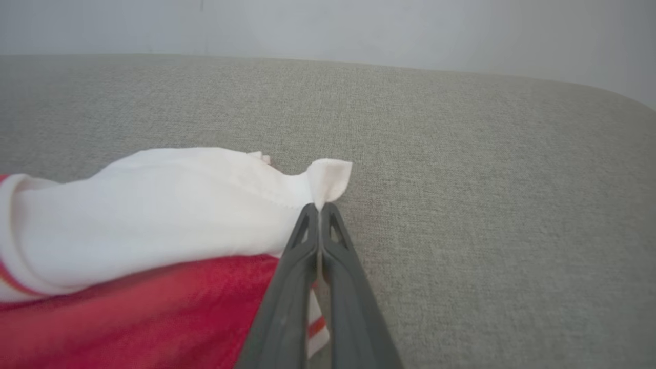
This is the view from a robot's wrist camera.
[request] How far from the camera would you say the spot at pixel 337,29 is? (Unit: mm) No need to be exact. Spell it out.
[reply] three hundred sixty-seven millimetres
[request] Estimate, in the real 3D scene, the distance from the spot at pixel 527,232 to the spot at pixel 477,297. (Unit: mm) No need to be exact. Spell it out.
[reply] forty-eight millimetres
[request] Depth check: which is nearer the camera, the spot at pixel 477,297 or the spot at pixel 527,232?
[reply] the spot at pixel 477,297
[request] distance from the spot at pixel 337,29 to the spot at pixel 136,164? (Unit: mm) No need to be exact. Spell it out.
[reply] three hundred forty-seven millimetres
[request] At what distance from the camera does the spot at pixel 136,164 appear? (Unit: mm) No need to be exact. Spell it out.
[reply] one hundred seventeen millimetres
[request] Does the camera see the spot at pixel 118,137 from a shorter distance than the spot at pixel 488,207? True or false?
[reply] false
[request] Along the viewing direction, how far away is the spot at pixel 227,176? (Unit: mm) No need to be exact. Spell it out.
[reply] one hundred seventeen millimetres
